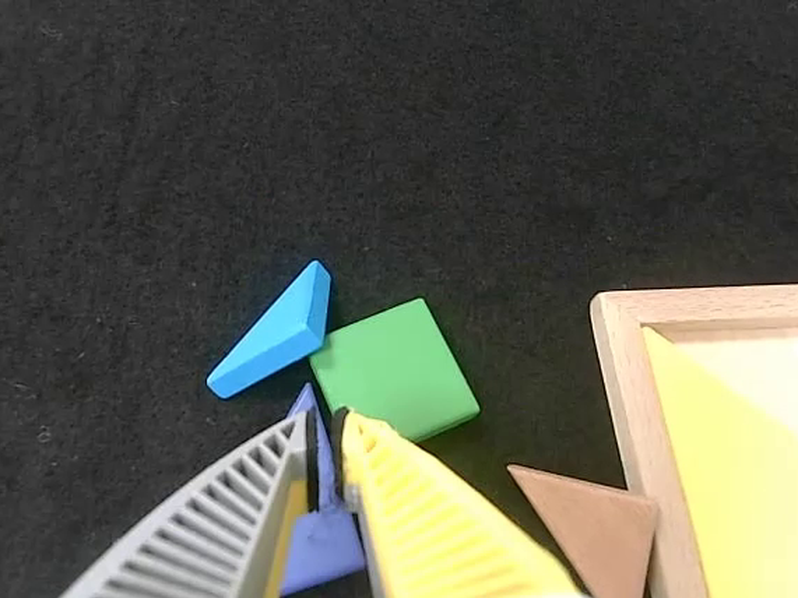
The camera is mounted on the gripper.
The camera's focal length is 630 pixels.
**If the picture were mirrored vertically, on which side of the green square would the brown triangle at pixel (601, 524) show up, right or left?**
right

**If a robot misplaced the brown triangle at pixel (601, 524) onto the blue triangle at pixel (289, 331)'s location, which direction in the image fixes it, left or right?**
right

